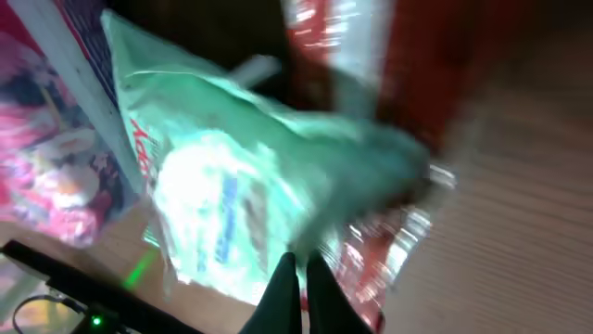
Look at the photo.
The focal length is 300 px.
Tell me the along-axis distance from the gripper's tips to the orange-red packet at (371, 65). The orange-red packet at (371, 65) is 9 mm ahead.
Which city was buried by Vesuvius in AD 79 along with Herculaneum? Pompeii
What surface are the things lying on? A brown, wood-like surface
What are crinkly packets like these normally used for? Packaging goods such as snacks
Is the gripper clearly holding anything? No, nothing is clearly held
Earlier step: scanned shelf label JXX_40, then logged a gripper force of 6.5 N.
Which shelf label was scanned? JXX_40
